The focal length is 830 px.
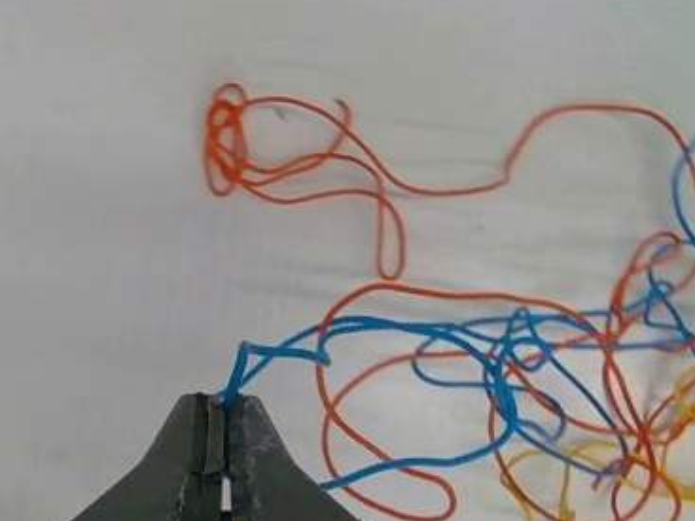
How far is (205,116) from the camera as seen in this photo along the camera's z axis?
13.13 inches

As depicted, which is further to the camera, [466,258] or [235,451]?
[466,258]

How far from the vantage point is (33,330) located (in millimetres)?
328

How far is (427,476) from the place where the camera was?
0.328m

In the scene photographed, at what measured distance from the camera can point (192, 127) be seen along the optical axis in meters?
0.333

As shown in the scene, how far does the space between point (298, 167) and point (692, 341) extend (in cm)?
16.6

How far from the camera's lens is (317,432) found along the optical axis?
0.328 m

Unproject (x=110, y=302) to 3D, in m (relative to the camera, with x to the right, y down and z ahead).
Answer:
(-0.099, 0.017, 0.329)

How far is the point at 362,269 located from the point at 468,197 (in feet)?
0.164

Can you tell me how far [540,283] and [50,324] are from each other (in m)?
0.199

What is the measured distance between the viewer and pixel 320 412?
1.077 ft

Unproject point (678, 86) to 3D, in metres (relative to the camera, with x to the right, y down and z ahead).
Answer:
(0.124, -0.066, 0.336)

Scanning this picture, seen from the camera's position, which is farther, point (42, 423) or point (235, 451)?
point (42, 423)

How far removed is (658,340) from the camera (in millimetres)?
331

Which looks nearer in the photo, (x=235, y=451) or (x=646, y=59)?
(x=235, y=451)

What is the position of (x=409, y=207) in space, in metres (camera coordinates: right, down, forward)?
(0.023, -0.021, 0.333)

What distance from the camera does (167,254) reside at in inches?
12.99

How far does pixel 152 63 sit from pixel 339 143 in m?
0.084

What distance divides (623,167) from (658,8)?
0.203 ft

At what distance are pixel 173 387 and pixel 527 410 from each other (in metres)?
0.141

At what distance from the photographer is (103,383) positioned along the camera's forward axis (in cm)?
32.7
